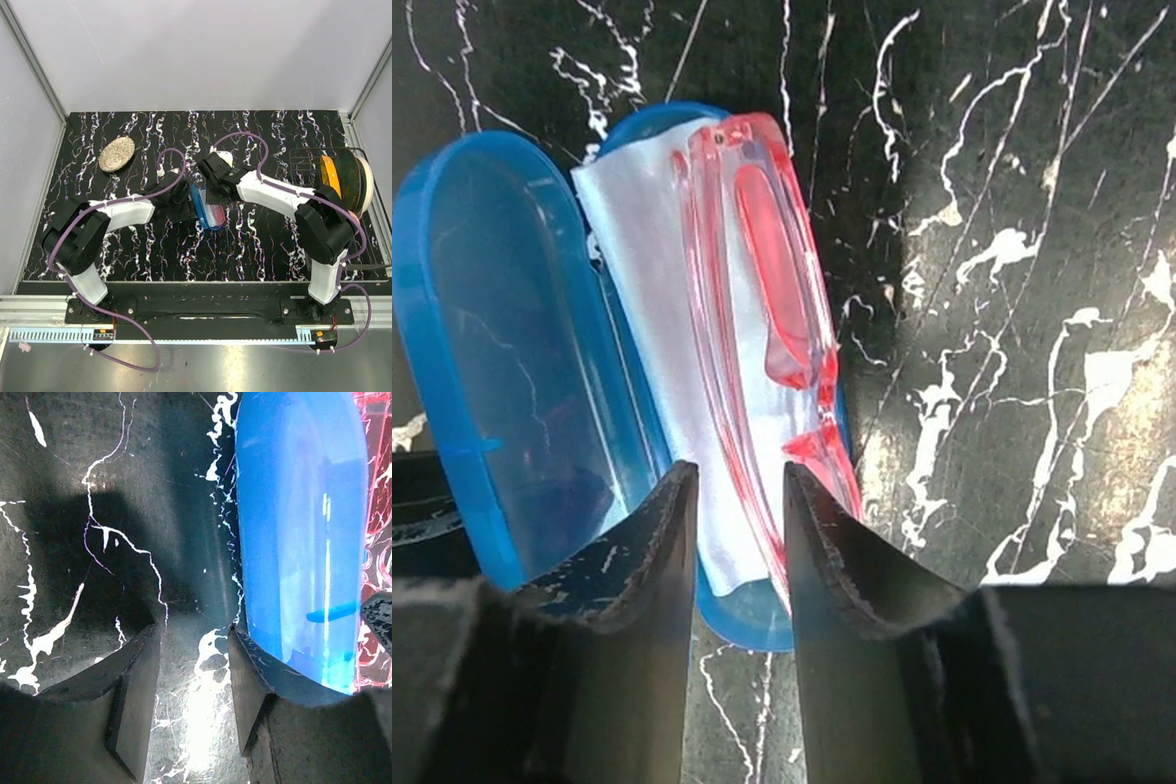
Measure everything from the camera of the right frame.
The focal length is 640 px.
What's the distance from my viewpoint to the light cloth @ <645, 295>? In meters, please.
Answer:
0.166
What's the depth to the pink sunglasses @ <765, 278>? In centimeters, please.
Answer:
16.1
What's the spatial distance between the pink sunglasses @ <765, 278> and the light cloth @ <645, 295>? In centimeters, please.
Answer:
3.2
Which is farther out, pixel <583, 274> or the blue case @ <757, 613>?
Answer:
blue case @ <757, 613>
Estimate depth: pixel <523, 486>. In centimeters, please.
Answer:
14.6
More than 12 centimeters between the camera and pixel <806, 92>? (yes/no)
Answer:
yes
